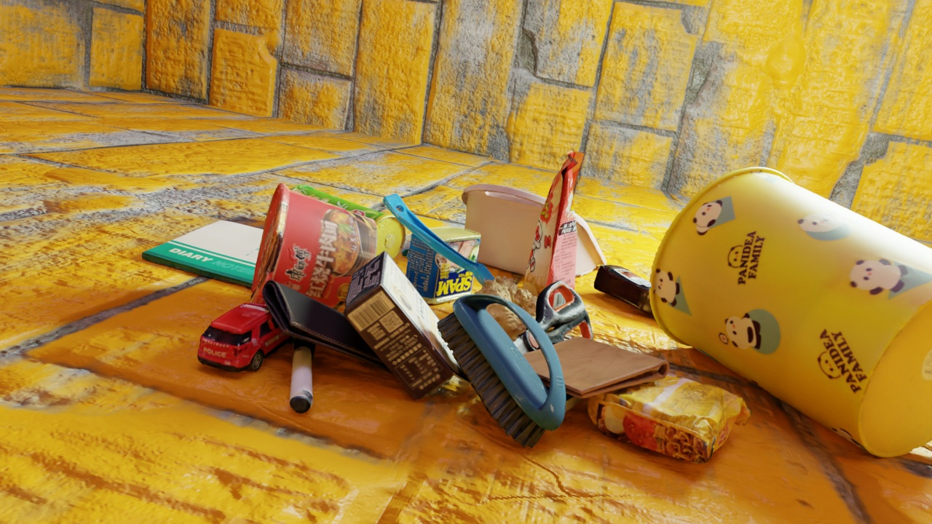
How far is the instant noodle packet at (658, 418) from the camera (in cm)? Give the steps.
Edges: (589, 399), (727, 438)
True size across the view ≈ 12.5 cm
Apparent size = √((727 − 589)² + (438 − 399)²) = 143 px
Focal length ≈ 670 px
Distance = focal length × true size / apparent size = 670 × 12.5 / 143 = 58.6 cm
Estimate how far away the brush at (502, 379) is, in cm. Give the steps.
Edges: (468, 295), (553, 430)
True size across the view ≈ 13.1 cm
Apparent size = √((553 − 468)² + (430 − 295)²) = 160 px
Distance = focal length × true size / apparent size = 670 × 13.1 / 160 = 54.9 cm
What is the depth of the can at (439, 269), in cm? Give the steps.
Edges: (442, 226), (442, 303)
True size across the view ≈ 9.7 cm
Apparent size = 303 − 226 = 77 px
Distance = focal length × true size / apparent size = 670 × 9.7 / 77 = 84.4 cm
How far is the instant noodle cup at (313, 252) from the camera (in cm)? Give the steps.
Edges: (260, 244), (377, 244)
True size across the view ≈ 12.6 cm
Apparent size = 377 − 260 = 117 px
Distance = focal length × true size / apparent size = 670 × 12.6 / 117 = 72.2 cm
